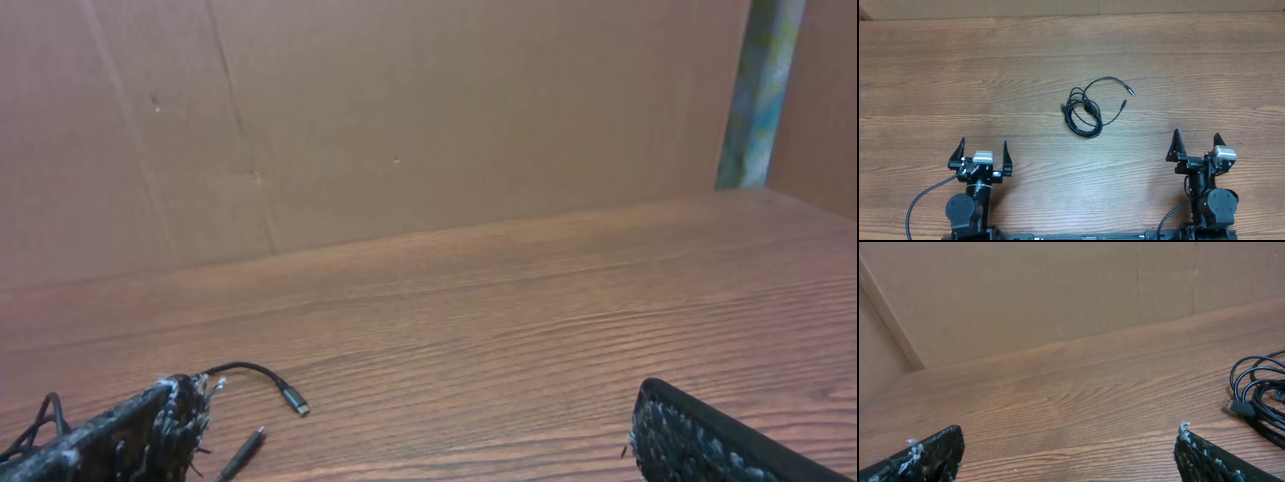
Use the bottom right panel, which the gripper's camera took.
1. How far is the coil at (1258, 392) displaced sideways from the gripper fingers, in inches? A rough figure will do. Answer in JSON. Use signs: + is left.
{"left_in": -9}
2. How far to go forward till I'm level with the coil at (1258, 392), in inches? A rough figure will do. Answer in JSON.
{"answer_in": 6}
